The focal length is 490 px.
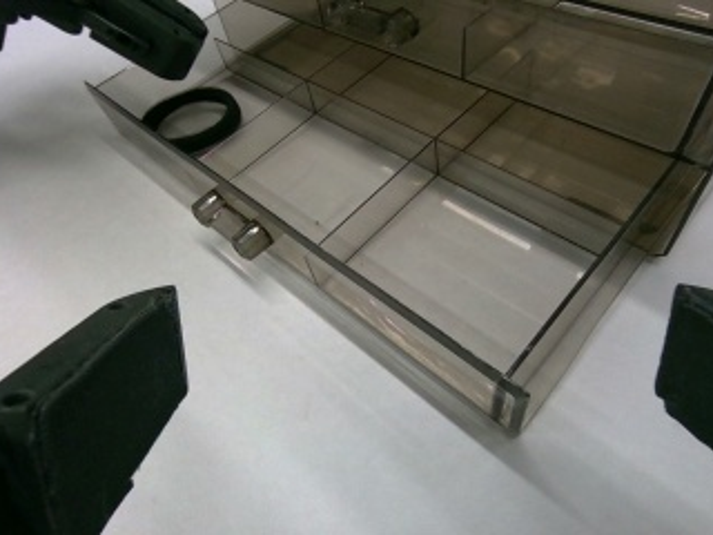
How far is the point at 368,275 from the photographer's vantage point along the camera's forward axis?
0.17 m

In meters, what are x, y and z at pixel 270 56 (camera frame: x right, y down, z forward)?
(-0.043, -0.107, 0.248)

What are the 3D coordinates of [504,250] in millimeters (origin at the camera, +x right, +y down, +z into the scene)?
(51, -6, 164)

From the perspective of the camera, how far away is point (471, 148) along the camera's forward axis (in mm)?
187

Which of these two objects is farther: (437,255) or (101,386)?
(437,255)

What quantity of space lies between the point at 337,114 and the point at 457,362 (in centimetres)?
14.1

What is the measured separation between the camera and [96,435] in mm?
63

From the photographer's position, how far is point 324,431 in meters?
0.14

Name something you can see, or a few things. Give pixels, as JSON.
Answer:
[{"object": "black band", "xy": [192, 119]}]

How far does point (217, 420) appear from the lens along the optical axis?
145 mm

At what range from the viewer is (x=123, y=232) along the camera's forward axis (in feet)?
0.66

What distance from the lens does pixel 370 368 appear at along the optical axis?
0.15 metres

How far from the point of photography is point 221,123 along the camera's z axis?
22.0 centimetres

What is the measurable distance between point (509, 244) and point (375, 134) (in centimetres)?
7.9

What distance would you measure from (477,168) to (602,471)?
0.369ft

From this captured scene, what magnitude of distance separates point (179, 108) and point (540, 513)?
23.0 centimetres

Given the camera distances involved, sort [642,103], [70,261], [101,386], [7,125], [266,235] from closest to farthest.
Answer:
[101,386]
[642,103]
[266,235]
[70,261]
[7,125]
